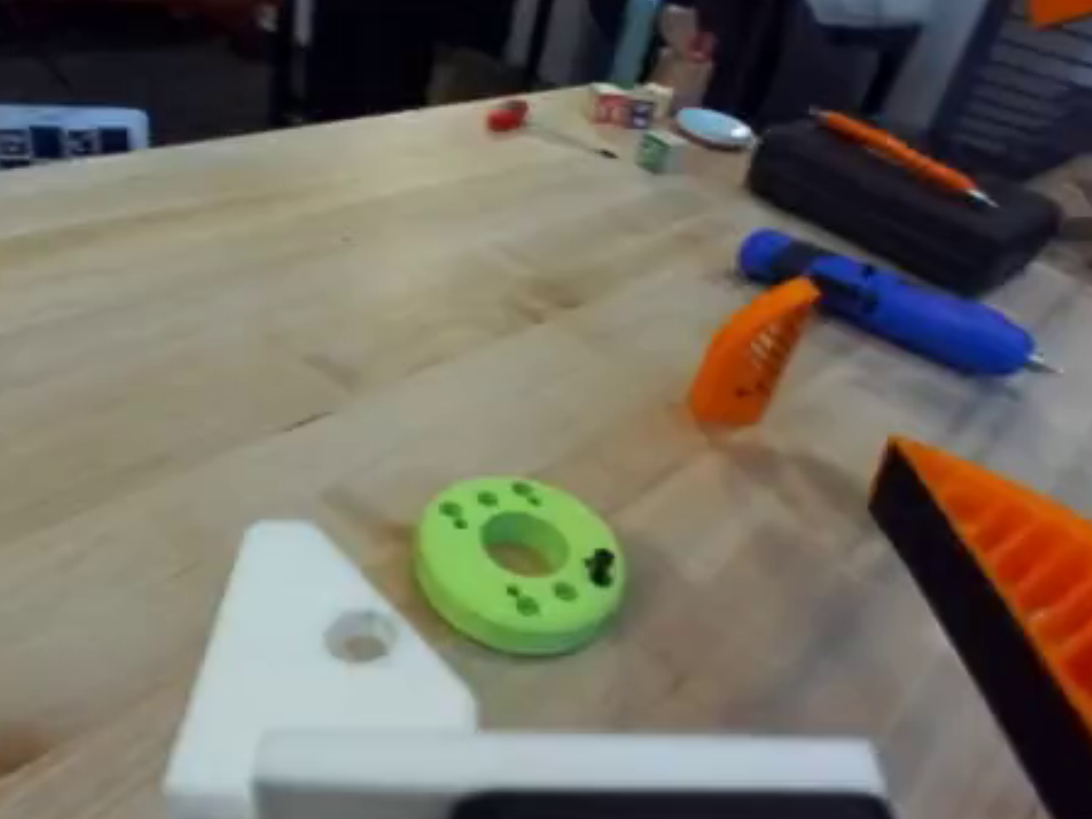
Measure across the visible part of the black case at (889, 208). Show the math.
Real size: about 25.4 cm
Endpoints: (750, 165), (1034, 253)
Size in pixels = sqrt((1034 - 750)^2 + (253 - 165)^2) = 297 px
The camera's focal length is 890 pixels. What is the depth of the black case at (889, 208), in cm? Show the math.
Depth = focal length * real size / size in pixels = 890 * 25.4 / 297 = 76.1 cm
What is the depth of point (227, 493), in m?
0.39
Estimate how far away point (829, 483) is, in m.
0.49
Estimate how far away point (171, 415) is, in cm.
42.6
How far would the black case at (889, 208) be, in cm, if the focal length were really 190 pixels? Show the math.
Depth = focal length * real size / size in pixels = 190 * 25.4 / 297 = 16.2 cm
